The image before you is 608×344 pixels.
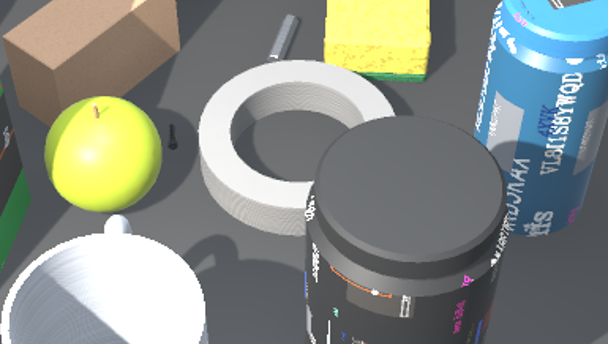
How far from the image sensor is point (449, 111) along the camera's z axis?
28.21 inches

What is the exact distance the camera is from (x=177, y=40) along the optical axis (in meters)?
0.740

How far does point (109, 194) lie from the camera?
2.071 ft

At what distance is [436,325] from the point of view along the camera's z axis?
0.489 metres

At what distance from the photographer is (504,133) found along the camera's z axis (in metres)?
0.602

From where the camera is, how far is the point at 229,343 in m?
0.612

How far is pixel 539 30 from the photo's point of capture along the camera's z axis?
0.548 meters

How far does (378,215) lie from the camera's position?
47.1cm

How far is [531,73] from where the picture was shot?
0.564m
